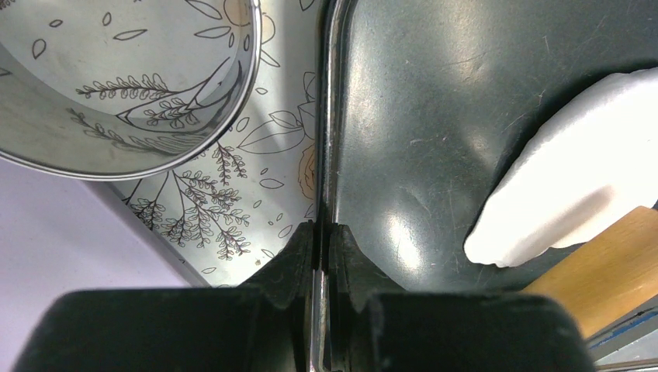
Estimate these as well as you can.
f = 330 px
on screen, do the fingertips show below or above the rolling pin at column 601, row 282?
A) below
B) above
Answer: B
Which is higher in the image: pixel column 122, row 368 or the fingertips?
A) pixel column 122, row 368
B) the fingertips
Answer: B
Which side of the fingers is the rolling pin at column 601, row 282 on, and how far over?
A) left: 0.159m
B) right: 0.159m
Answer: B
